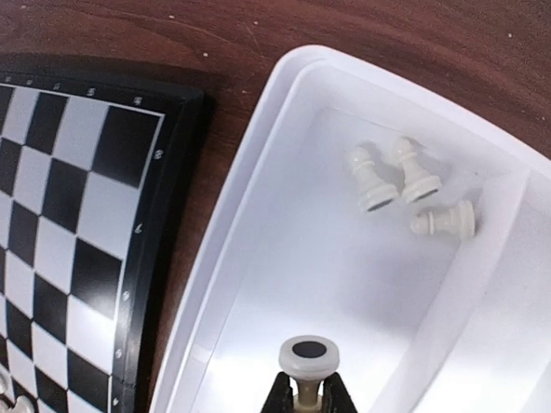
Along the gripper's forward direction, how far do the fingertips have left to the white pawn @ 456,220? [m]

Around 0.039 metres

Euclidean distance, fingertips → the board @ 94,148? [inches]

Around 5.2 inches

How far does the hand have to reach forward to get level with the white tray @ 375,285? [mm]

Around 40 millimetres

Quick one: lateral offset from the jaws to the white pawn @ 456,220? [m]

0.057 metres to the right

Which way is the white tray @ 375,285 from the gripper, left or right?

Right

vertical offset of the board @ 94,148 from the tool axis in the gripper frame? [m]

0.068 metres up

